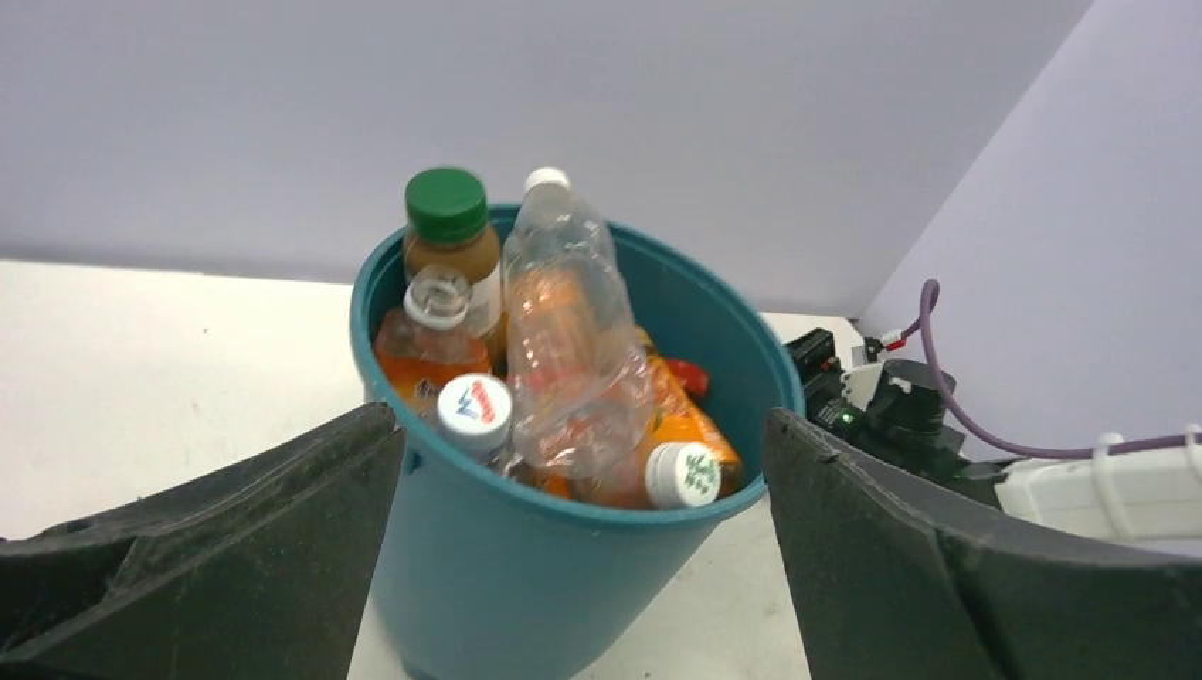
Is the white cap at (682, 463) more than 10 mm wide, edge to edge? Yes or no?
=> Yes.
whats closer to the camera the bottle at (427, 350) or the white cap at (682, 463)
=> The white cap.
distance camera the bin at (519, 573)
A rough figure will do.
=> 28 cm.
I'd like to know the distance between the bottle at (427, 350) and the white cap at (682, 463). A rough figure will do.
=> 14 cm.
